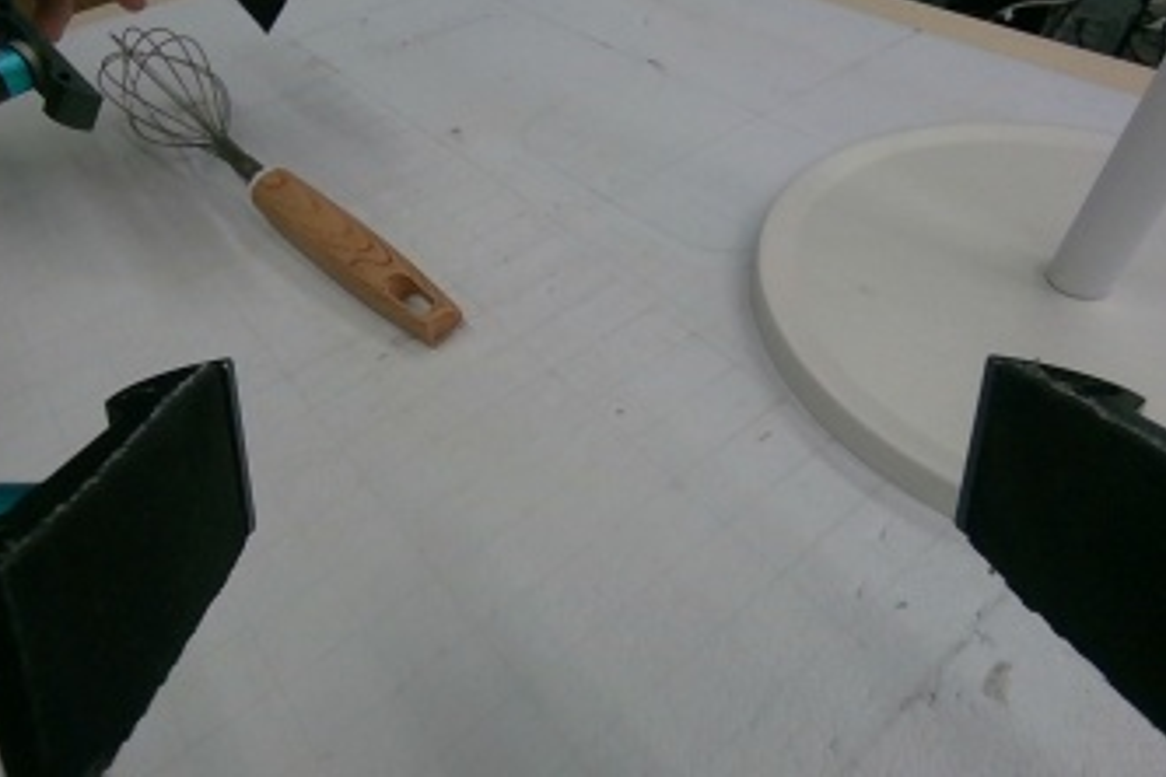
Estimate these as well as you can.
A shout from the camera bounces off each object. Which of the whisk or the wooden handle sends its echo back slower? the whisk
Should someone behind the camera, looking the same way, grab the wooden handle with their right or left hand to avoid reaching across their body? left
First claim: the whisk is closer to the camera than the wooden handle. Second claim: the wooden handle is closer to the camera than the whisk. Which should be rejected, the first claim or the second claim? the first claim
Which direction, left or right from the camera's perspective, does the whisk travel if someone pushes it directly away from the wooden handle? left
